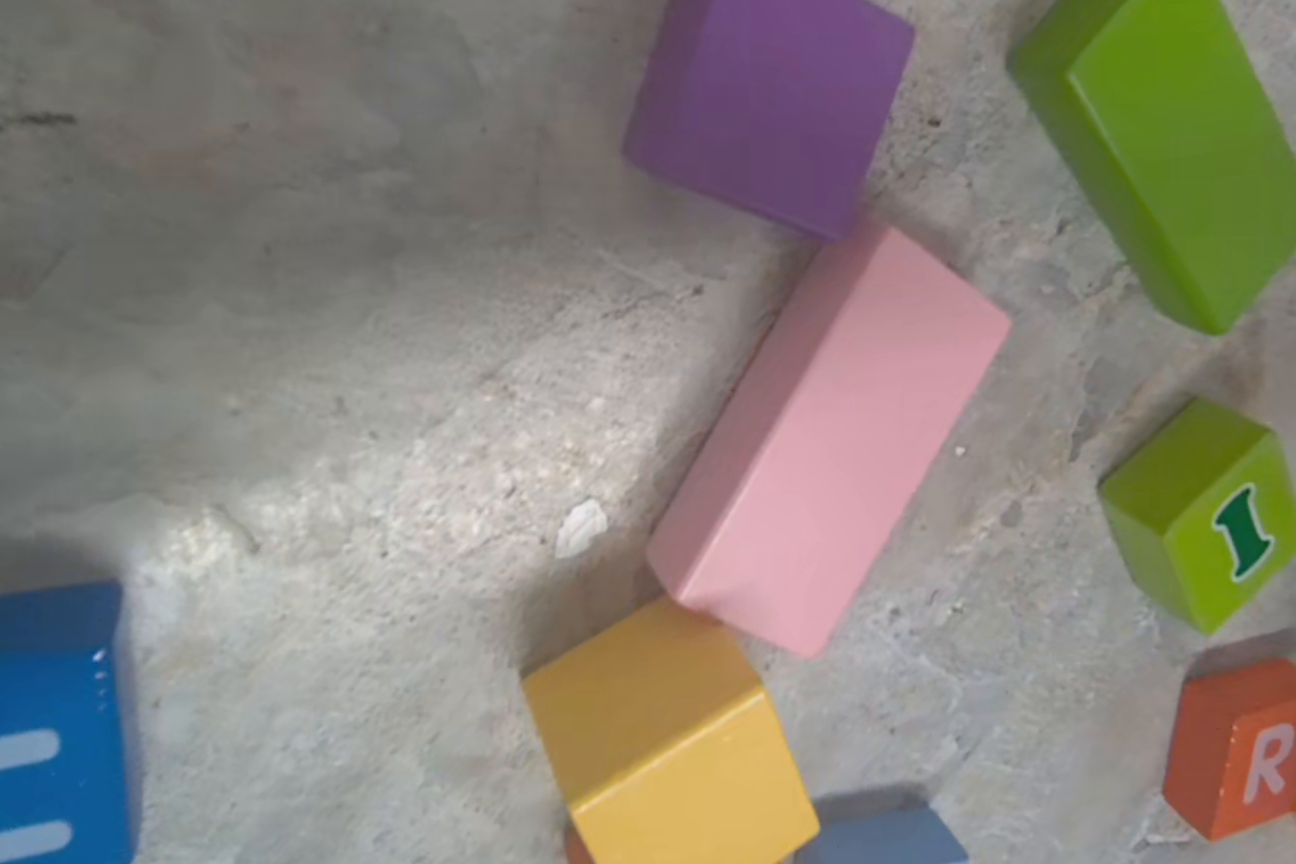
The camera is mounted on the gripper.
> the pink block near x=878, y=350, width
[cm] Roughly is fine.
3 centimeters
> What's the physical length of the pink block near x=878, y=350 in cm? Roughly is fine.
6 centimeters
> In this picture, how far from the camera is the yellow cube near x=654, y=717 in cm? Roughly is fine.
14 centimeters
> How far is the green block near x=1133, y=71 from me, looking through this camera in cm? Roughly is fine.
16 centimeters
